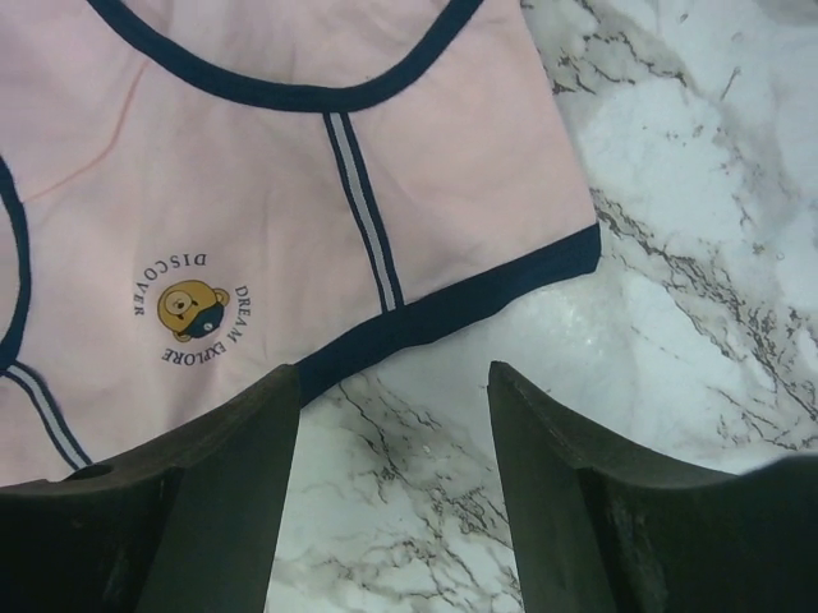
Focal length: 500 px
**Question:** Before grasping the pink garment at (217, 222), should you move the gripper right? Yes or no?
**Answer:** no

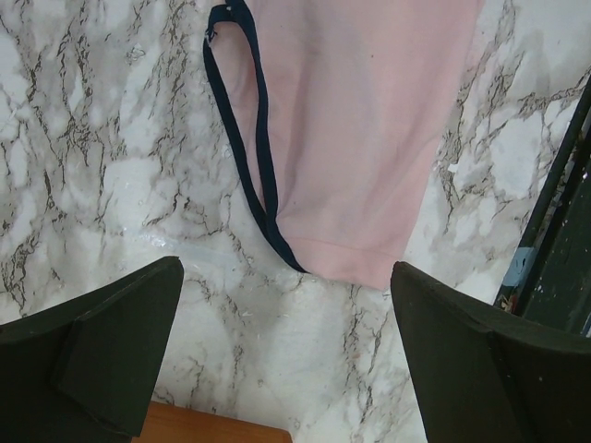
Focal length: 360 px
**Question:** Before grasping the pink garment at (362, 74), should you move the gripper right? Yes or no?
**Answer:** yes

